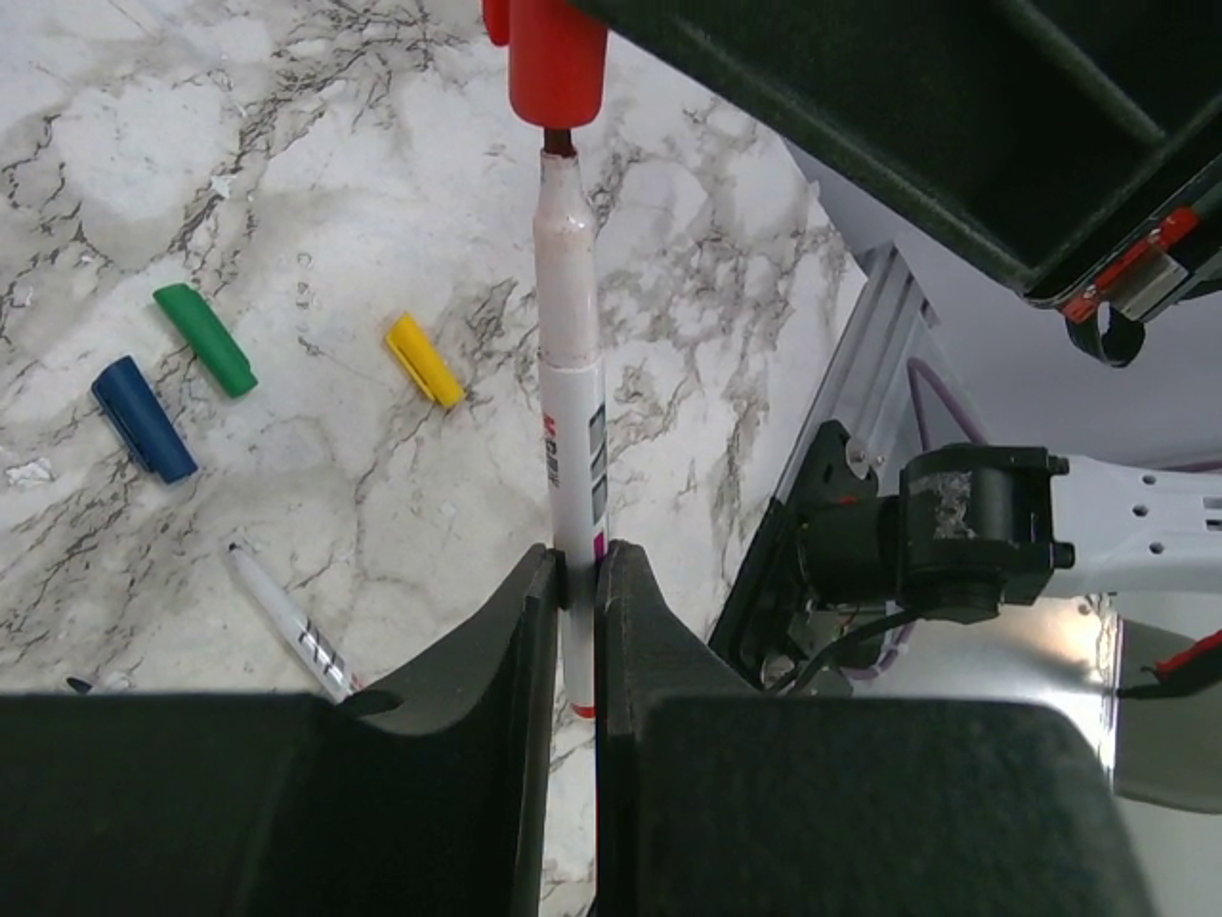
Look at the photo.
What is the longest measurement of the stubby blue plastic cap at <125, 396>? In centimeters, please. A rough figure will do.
4 cm.

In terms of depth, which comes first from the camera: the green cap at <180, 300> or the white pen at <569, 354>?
The white pen.

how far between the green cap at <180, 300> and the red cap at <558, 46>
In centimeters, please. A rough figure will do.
22 cm.

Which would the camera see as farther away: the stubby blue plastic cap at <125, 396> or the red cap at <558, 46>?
The stubby blue plastic cap.

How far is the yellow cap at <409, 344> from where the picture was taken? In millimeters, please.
307 mm.

